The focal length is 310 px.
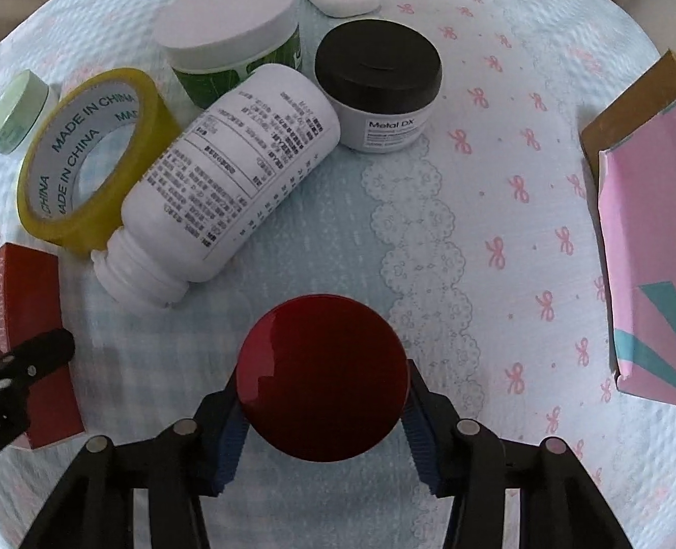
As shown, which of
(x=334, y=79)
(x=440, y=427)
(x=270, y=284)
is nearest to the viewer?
(x=440, y=427)

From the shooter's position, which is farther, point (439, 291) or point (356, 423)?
point (439, 291)

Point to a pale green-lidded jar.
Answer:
(16, 110)

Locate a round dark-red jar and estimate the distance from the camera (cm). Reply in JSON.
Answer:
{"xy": [323, 377], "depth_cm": 8.3}

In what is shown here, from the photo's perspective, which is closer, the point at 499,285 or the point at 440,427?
the point at 440,427

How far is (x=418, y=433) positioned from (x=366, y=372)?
0.025m

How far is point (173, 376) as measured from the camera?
115 mm

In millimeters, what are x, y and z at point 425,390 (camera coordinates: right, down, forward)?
(28, 36, 91)

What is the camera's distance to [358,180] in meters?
0.130

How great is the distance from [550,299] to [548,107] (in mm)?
123

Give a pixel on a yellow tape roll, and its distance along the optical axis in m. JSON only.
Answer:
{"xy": [89, 154], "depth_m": 0.128}

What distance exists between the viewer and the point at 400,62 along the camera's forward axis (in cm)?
9.8

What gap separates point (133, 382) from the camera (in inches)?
4.45

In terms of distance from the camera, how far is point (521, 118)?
0.462 ft

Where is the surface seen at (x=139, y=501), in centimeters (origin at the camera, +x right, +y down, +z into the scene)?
(-10.1, 11.7, 10.4)

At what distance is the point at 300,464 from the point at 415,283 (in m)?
0.090

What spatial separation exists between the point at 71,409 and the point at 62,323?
0.154 feet

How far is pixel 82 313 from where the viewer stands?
0.116 metres

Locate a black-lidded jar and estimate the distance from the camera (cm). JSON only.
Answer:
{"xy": [379, 77], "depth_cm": 9.7}

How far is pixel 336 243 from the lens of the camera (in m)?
0.126

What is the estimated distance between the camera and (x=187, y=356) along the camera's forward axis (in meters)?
0.117
